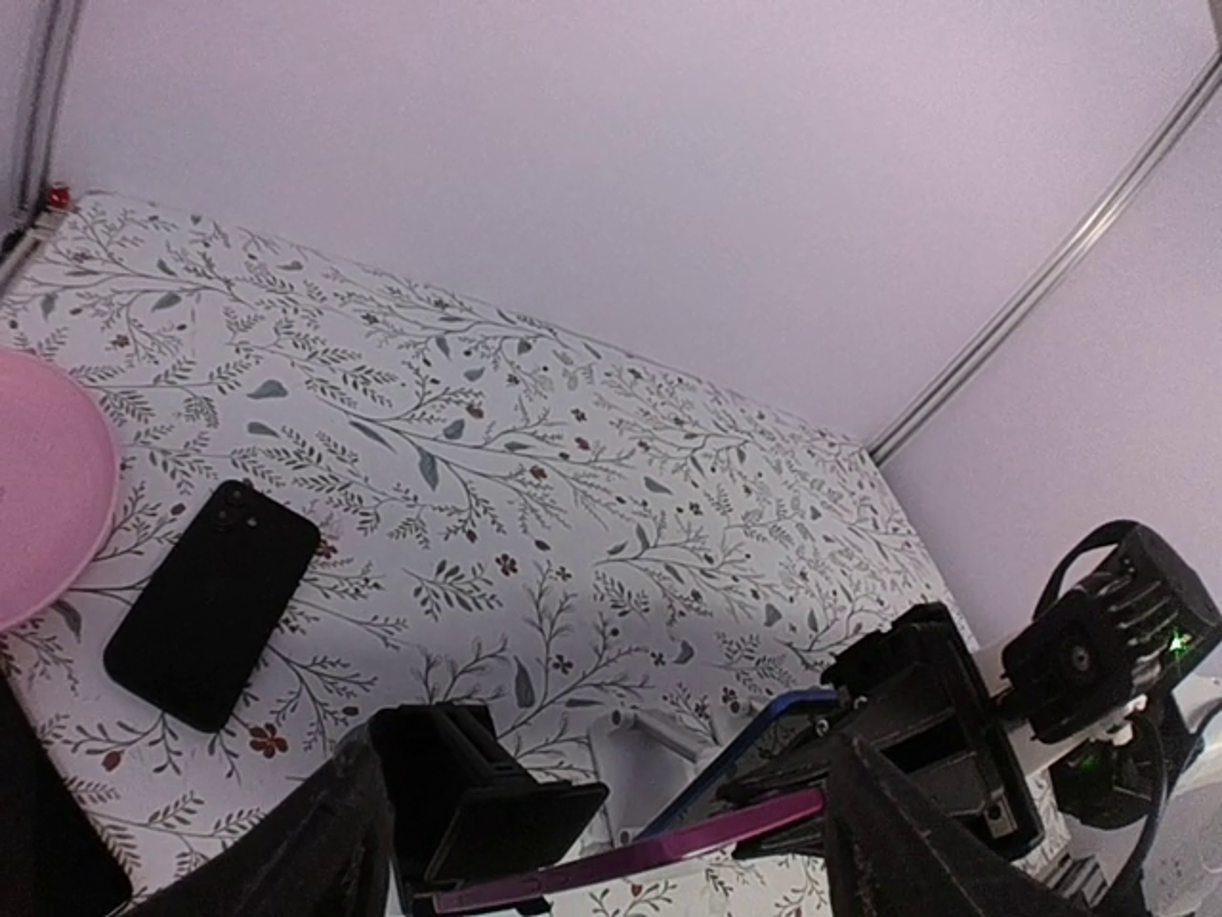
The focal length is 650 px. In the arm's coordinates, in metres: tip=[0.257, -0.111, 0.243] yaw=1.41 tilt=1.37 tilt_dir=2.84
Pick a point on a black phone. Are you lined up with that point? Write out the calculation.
Black phone: at (184, 650)
Spot straight below the gripper: (314, 912)
Error right in the image: about -0.096 m
Error up in the image: about 0.103 m
Image right, in the arm's axes = (cos(yaw), sin(yaw)) = (cos(1.41), sin(1.41)) = (0.160, 0.987)
Image up, in the arm's axes = (-sin(yaw), cos(yaw)) = (-0.987, 0.160)
Move = error right * image right + error up * image up = -0.096 * (0.160, 0.987) + 0.103 * (-0.987, 0.160) = (-0.117, -0.078) m
Goal = tip + move = (0.257, -0.111) + (-0.117, -0.078) = (0.140, -0.189) m
Distance to move = sqrt((-0.117)^2 + (-0.078)^2) = 0.141 m
Lined up (within 0.02 m)? 0.141 >= 0.02, so no
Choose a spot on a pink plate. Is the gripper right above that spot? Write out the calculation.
Pink plate: at (58, 440)
Spot straight below the gripper: (314, 912)
Error right in the image: about -0.221 m
Error up in the image: about 0.180 m
Image right, in the arm's axes = (cos(yaw), sin(yaw)) = (cos(1.41), sin(1.41)) = (0.160, 0.987)
Image up, in the arm's axes = (-sin(yaw), cos(yaw)) = (-0.987, 0.160)
Move = error right * image right + error up * image up = -0.221 * (0.160, 0.987) + 0.180 * (-0.987, 0.160) = (-0.213, -0.189) m
Goal = tip + move = (0.257, -0.111) + (-0.213, -0.189) = (0.044, -0.300) m
Distance to move = sqrt((-0.213)^2 + (-0.189)^2) = 0.285 m
Lined up (within 0.02 m)? 0.285 >= 0.02, so no
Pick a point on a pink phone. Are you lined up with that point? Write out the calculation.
Pink phone: at (655, 851)
Spot straight below the gripper: (314, 912)
Error right in the image: about 0.038 m
Error up in the image: about 0.002 m
Image right, in the arm's axes = (cos(yaw), sin(yaw)) = (cos(1.41), sin(1.41)) = (0.160, 0.987)
Image up, in the arm's axes = (-sin(yaw), cos(yaw)) = (-0.987, 0.160)
Move = error right * image right + error up * image up = 0.038 * (0.160, 0.987) + 0.002 * (-0.987, 0.160) = (0.004, 0.038) m
Goal = tip + move = (0.257, -0.111) + (0.004, 0.038) = (0.261, -0.073) m
Distance to move = sqrt(0.004^2 + 0.038^2) = 0.038 m
Lined up (within 0.02 m)? 0.038 >= 0.02, so no
